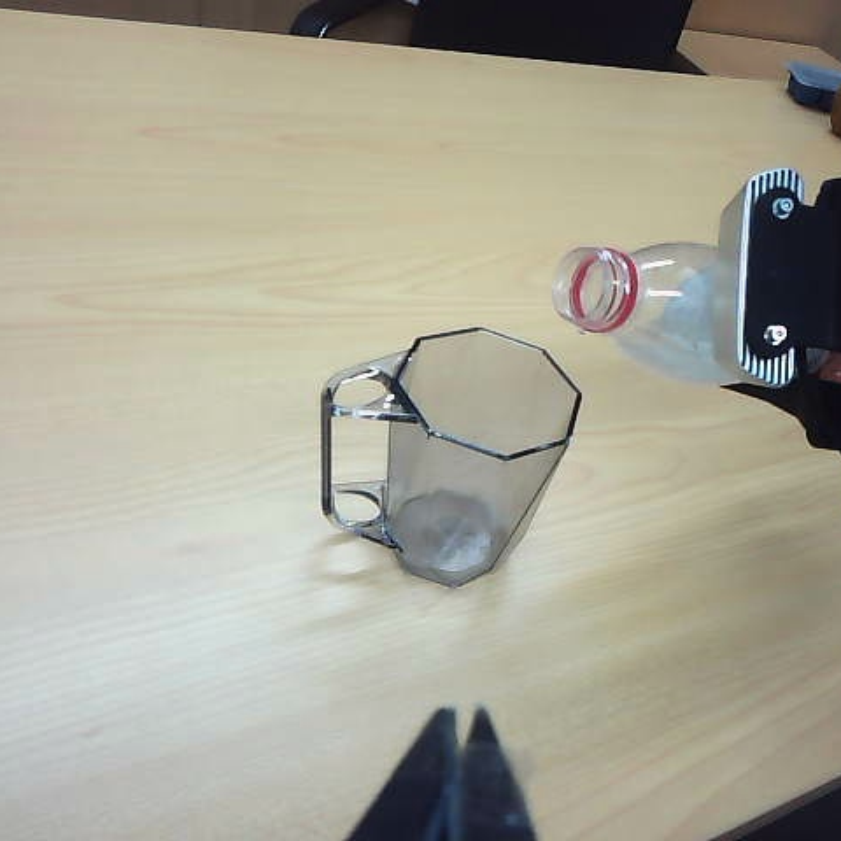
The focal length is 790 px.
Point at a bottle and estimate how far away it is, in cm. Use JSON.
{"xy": [657, 298], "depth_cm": 30.8}
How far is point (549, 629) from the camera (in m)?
0.381
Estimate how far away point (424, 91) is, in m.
0.785
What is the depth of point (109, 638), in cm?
32.4
